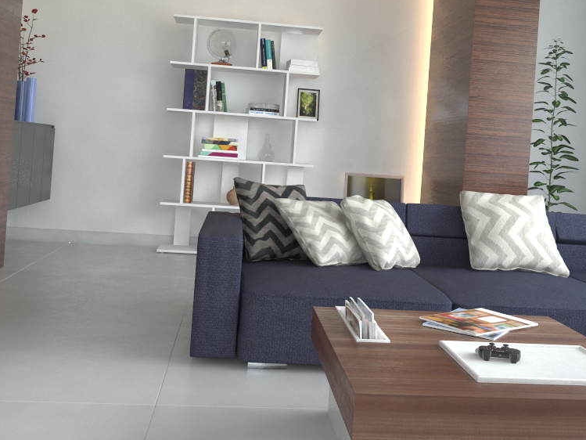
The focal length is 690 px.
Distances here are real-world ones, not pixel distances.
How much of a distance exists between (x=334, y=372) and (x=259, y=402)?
2.23ft

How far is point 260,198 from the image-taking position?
332cm

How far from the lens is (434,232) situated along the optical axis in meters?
3.60

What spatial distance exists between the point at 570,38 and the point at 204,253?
431 centimetres

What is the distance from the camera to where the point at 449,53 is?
500 cm

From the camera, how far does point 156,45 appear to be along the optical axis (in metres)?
5.47

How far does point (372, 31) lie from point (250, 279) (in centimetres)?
338

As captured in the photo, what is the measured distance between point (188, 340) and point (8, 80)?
215 cm

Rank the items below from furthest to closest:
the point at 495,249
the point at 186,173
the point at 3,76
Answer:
the point at 186,173 → the point at 3,76 → the point at 495,249

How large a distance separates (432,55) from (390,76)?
394 millimetres

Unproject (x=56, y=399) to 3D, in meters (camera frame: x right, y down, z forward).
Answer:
(-0.75, 0.56, 2.29)

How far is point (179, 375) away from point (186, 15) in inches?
132

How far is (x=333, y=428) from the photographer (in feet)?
7.17

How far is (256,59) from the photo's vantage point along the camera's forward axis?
17.5 ft

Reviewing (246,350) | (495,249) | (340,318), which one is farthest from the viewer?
(495,249)

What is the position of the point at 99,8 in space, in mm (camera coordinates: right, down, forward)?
(-1536, -1678, 5404)

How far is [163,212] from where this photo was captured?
18.4ft

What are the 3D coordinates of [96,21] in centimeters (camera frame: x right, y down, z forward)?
(-156, -157, 541)

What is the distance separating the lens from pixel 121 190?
5.57 metres

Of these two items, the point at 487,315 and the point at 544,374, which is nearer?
the point at 544,374

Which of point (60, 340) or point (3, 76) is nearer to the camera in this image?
point (60, 340)

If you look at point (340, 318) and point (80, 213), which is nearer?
point (340, 318)

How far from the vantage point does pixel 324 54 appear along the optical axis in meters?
5.58
